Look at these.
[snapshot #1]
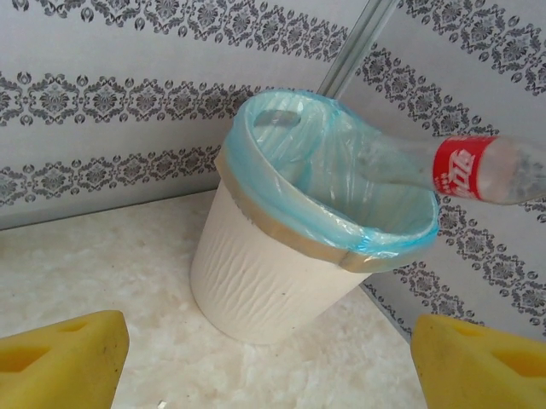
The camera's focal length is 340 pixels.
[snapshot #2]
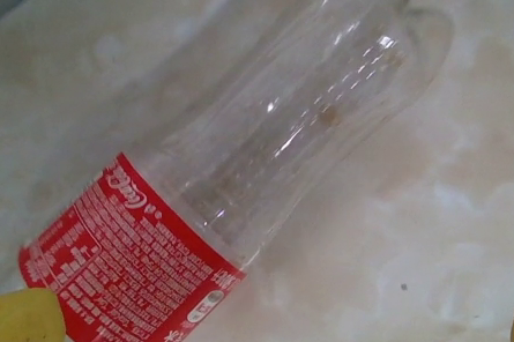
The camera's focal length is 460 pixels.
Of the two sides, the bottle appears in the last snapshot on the left.
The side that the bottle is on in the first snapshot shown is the right.
